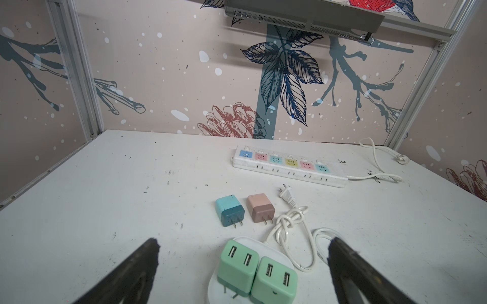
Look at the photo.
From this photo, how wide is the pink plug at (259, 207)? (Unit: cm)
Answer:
4.6cm
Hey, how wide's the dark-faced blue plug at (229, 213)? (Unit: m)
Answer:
0.045m
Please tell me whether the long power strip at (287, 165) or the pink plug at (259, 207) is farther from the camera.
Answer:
the long power strip
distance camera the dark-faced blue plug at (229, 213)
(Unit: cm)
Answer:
29.8cm
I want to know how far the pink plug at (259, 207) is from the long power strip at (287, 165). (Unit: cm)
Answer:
17.2cm
